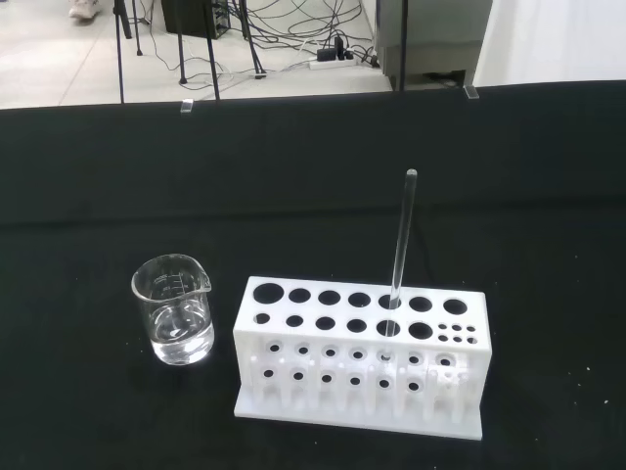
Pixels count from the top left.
| the rod at (400, 241) camera depth | 471mm |
| nearest to cam (the point at (92, 21)|the rack at (363, 356)) | the rack at (363, 356) |
| farther of the point at (127, 121) and the point at (176, 263) | the point at (127, 121) |
